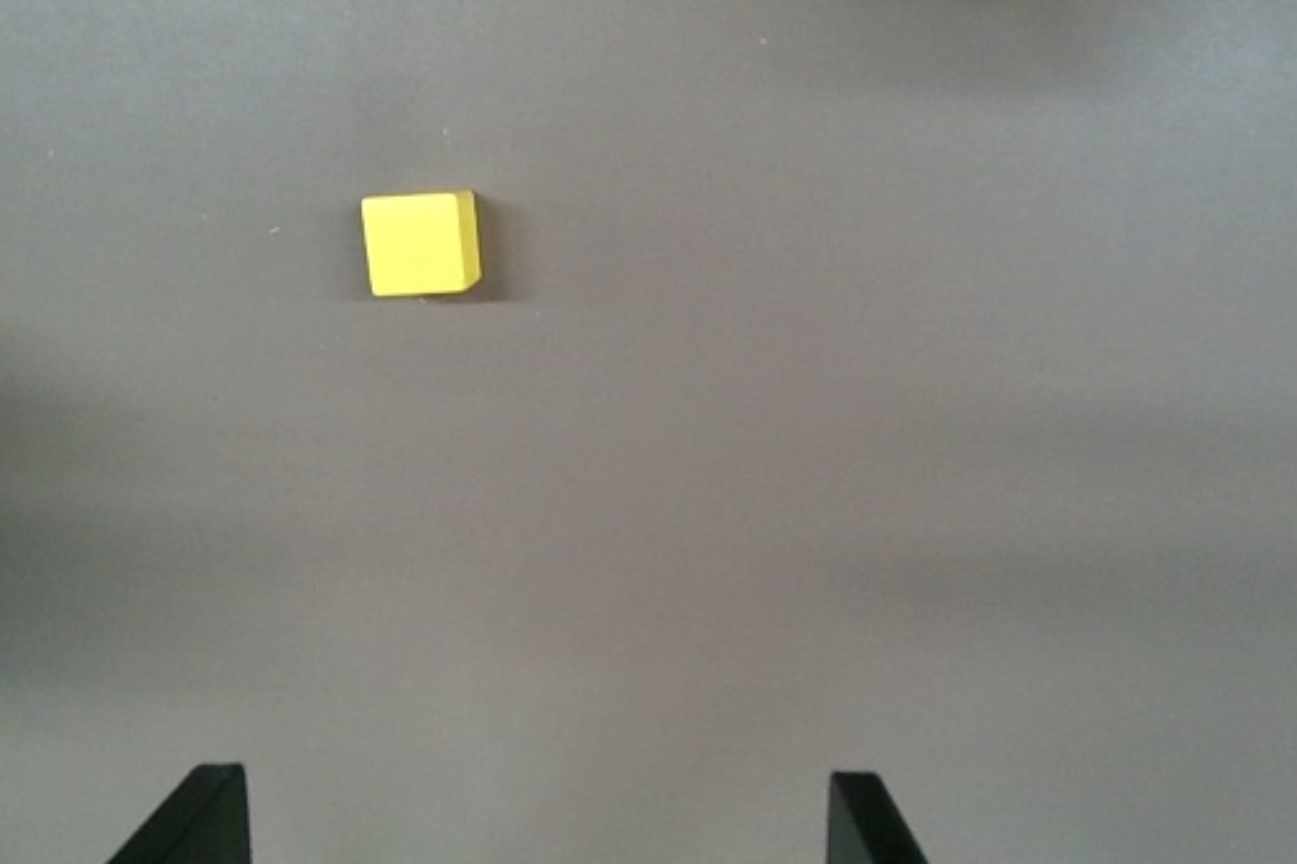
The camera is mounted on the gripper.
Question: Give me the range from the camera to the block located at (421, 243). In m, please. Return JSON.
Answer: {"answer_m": 0.502}

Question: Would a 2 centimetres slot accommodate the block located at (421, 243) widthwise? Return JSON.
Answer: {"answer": false}

